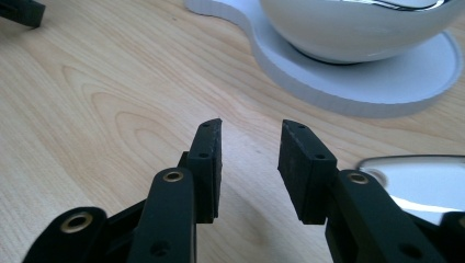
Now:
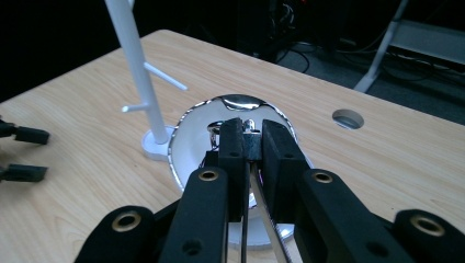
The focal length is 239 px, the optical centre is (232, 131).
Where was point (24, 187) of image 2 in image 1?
[13, 33]
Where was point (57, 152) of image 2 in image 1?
[59, 0]
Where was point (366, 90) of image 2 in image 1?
hidden
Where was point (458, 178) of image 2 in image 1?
out of view
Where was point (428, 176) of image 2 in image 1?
out of view
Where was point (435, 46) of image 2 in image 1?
out of view
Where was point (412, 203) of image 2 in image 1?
out of view
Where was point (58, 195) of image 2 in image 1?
[65, 44]
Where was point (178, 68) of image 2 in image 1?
out of view
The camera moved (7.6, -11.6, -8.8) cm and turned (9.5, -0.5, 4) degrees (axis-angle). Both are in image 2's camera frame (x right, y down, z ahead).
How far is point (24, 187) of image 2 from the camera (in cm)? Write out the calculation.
Match in image 1: (13, 33)
Lens distortion: small
Without the rotation = (13, 33) rotated by (-9.5, 0.5, -4) degrees = (22, 92)
Shift in y = 92 - 187 = -95 px
Pixels from centre = 92 - 131 = -39 px
Depth = (focal length · move down - pixels from centre · move ahead) / shift = (239 · (-11.6) - (-39) · (-8.8)) / (-95) = (-2772.4 - 343.2) / (-95) = -3115.6 / (-95) = 32.8 cm
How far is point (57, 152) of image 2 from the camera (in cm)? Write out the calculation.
Match in image 1: (59, 0)
Lens distortion: small
Without the rotation = (59, 0) rotated by (-9.5, 0.5, -4) degrees = (67, 59)
Shift in y = 59 - 152 = -93 px
Pixels from centre = 59 - 131 = -72 px
Depth = (focal length · move down - pixels from centre · move ahead) / shift = (239 · (-11.6) - (-72) · (-8.8)) / (-93) = (-2772.4 - 633.6) / (-93) = -3406 / (-93) = 36.6 cm
